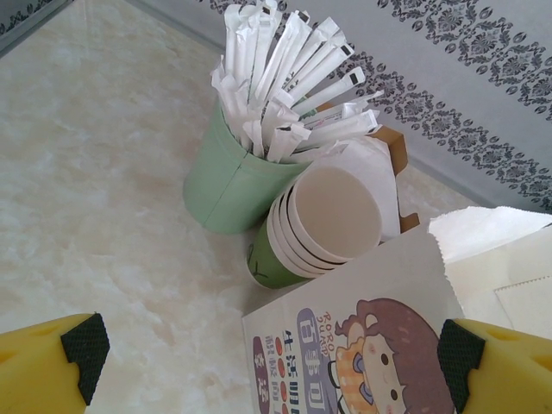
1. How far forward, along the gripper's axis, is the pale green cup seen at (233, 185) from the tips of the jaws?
Roughly 22.5 cm
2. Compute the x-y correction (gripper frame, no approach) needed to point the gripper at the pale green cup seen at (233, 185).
3.7 cm left / 4.7 cm down
